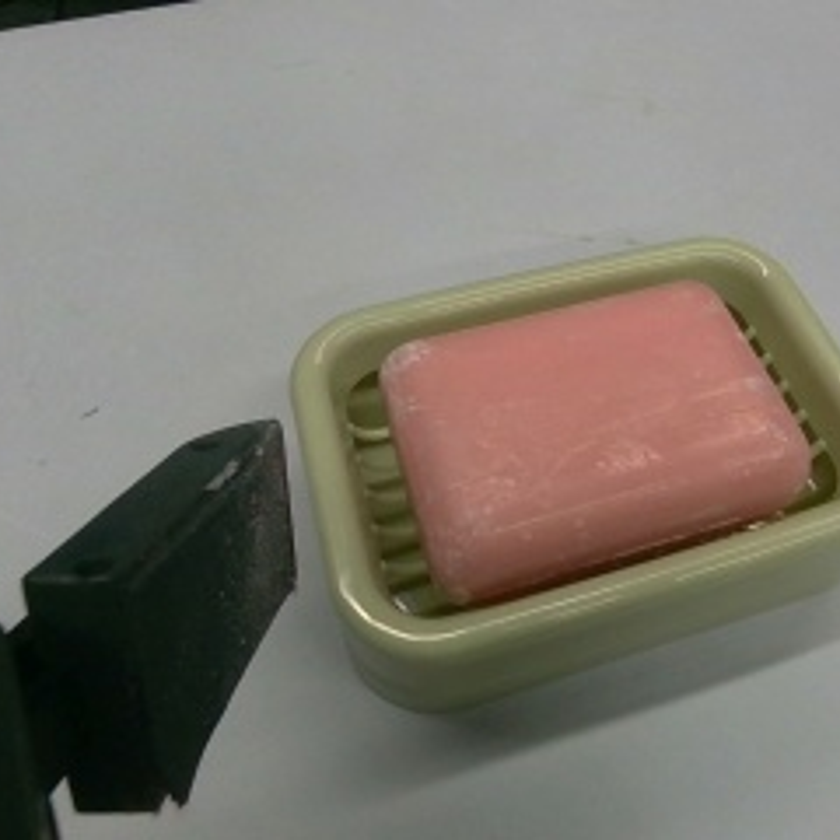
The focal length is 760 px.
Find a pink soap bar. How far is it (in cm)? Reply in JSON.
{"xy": [593, 425], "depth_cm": 14.5}
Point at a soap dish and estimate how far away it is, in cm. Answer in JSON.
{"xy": [442, 656], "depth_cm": 13.6}
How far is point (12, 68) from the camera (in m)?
0.27
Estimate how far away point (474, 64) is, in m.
0.28
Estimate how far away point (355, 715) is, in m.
0.16
